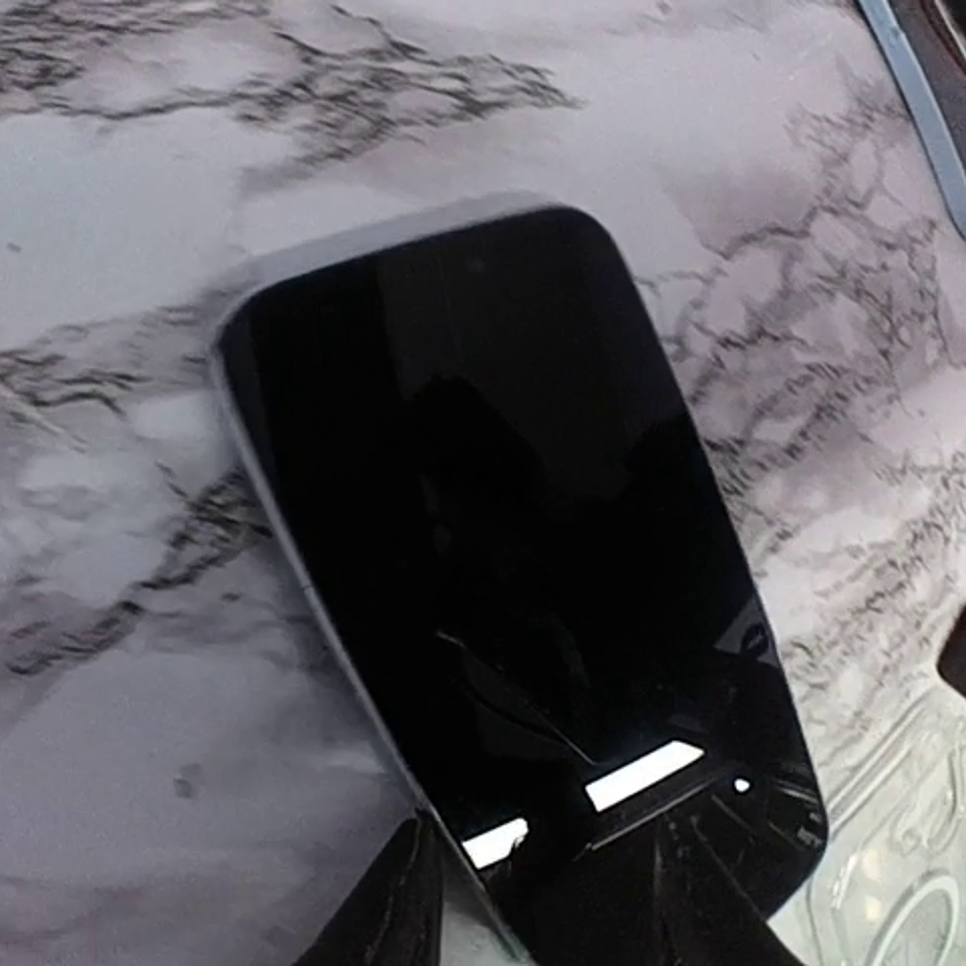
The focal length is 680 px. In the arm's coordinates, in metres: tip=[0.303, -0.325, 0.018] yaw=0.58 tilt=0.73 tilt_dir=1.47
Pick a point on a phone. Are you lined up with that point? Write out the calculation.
Phone: pixel (457, 413)
Where the gripper would land if it went straight down: (527, 838)
Offset right in the picture: about -0.011 m
Offset up in the picture: about 0.066 m
Picture right, in the arm's axes = (cos(yaw), sin(yaw)) = (cos(0.58), sin(0.58)) = (0.836, 0.548)
Picture up, in the arm's axes = (-sin(yaw), cos(yaw)) = (-0.548, 0.836)
Move = offset right * picture right + offset up * picture up = -0.011 * (0.836, 0.548) + 0.066 * (-0.548, 0.836) = (-0.045, 0.049) m
Goal = tip + move = (0.303, -0.325) + (-0.045, 0.049) = (0.258, -0.276) m
Length of the move = sqrt((-0.045)^2 + 0.049^2) = 0.067 m
Lined up (within 0.02 m)? 0.067 >= 0.02, so no
